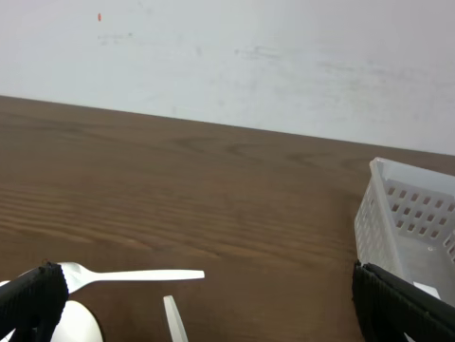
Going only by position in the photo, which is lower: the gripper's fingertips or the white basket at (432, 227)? the gripper's fingertips
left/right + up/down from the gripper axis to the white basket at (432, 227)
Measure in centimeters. 25.7 right, then 13.6 down
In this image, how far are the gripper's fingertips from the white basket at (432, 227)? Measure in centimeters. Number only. 36.0
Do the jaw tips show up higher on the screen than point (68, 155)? no
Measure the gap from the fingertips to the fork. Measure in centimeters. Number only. 22.3
